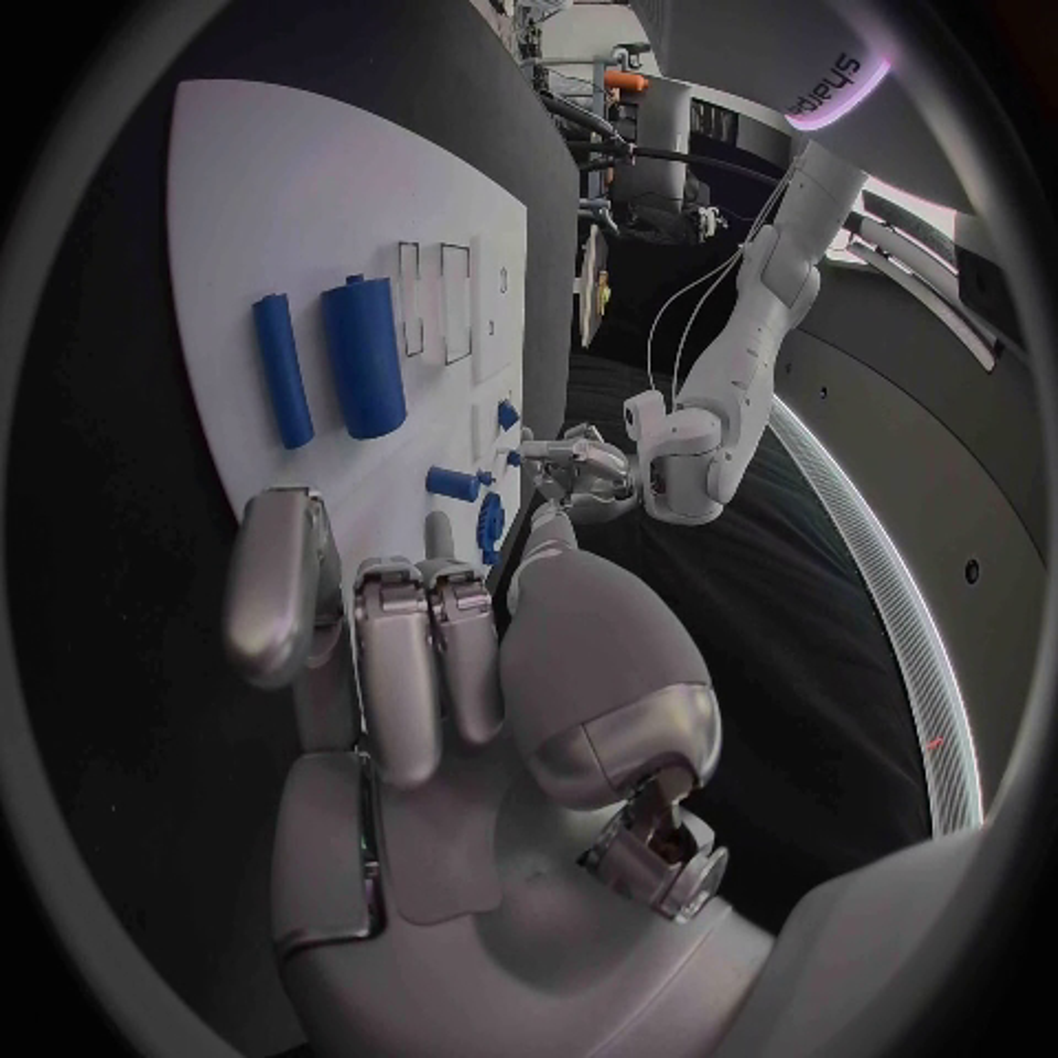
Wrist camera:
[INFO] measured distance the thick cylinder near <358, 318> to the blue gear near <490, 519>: 26.3 centimetres
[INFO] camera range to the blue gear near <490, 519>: 35.4 centimetres
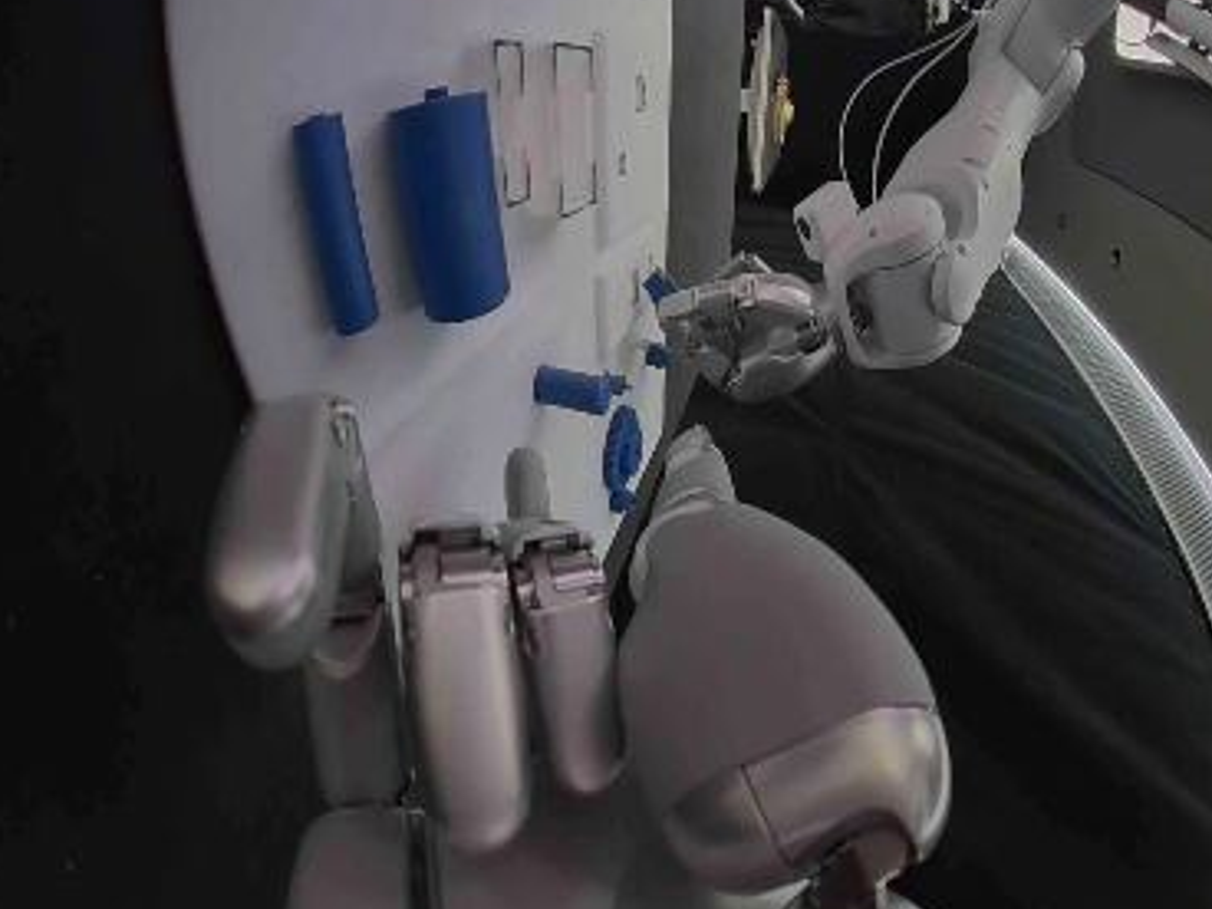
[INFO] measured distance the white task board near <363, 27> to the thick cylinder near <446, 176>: 4.9 centimetres
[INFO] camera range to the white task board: 9.0 centimetres
